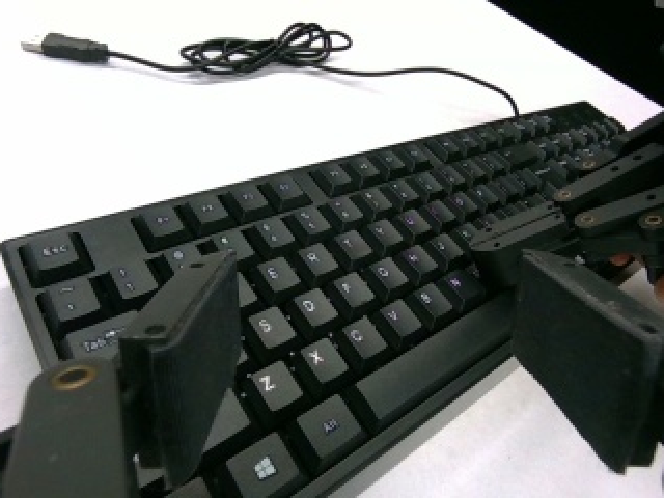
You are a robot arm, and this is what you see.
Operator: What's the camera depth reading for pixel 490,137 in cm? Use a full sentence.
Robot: Seen from the camera, pixel 490,137 lies at a depth of 28.9 centimetres.
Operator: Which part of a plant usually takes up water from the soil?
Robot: The roots
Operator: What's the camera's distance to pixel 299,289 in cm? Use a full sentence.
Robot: Measured from the camera, pixel 299,289 is 17.7 centimetres away.
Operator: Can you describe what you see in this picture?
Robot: A black computer keyboard with its bundled cable lies on a white surface, with dark gripper jaws in the foreground.
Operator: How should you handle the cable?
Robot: Gently, without yanking or kinking it.
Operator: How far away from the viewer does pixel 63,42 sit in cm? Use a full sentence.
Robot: Pixel 63,42 lies at roughly 27.0 centimetres from the camera.
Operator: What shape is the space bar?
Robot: It is a long, narrow rectangle.
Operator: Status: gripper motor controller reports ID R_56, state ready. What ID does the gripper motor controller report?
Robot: The gripper motor controller reports ID R_56.
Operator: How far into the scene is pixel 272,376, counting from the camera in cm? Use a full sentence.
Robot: From where the picture was taken, pixel 272,376 is about 14.8 centimetres away.
